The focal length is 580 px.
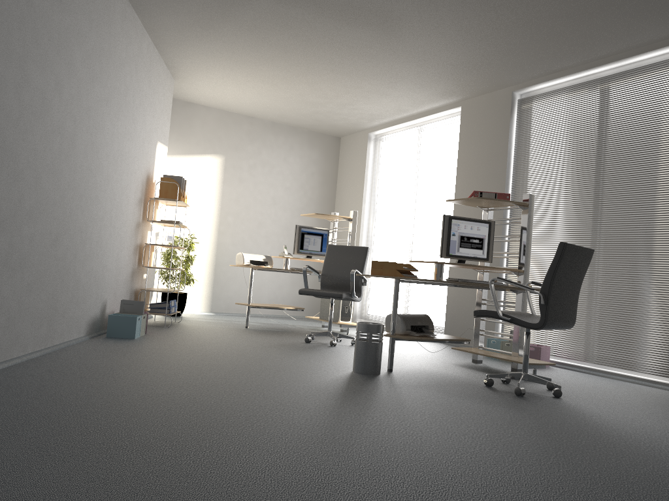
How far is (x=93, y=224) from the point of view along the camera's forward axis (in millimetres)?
4768

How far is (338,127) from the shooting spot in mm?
8925

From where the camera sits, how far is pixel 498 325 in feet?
21.0

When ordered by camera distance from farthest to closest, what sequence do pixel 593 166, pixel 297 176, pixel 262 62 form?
pixel 297 176 > pixel 262 62 > pixel 593 166

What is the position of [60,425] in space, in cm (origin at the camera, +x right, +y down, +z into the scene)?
(-111, 71, 234)

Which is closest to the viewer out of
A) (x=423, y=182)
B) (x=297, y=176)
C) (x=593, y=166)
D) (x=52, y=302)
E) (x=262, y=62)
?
(x=52, y=302)

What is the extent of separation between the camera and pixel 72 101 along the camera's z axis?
410 cm

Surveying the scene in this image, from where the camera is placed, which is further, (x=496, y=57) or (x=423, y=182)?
(x=423, y=182)

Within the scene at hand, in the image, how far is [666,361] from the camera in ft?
15.9

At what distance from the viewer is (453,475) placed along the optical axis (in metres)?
2.13

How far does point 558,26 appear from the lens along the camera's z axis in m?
4.96

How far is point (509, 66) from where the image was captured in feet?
19.4

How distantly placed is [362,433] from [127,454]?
1.03m

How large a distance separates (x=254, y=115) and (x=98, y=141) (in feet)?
13.6

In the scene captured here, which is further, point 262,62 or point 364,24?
point 262,62

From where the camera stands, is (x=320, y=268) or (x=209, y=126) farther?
(x=320, y=268)

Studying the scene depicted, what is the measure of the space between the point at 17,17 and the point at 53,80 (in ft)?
1.88

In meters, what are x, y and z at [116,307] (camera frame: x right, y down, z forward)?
(-2.12, 0.56, 5.64)

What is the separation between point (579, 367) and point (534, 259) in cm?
121

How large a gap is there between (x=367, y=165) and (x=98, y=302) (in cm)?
491

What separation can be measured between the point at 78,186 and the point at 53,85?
0.85 metres

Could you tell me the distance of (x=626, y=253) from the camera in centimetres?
523

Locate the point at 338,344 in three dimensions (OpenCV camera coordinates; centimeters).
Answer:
(4, 97, 594)
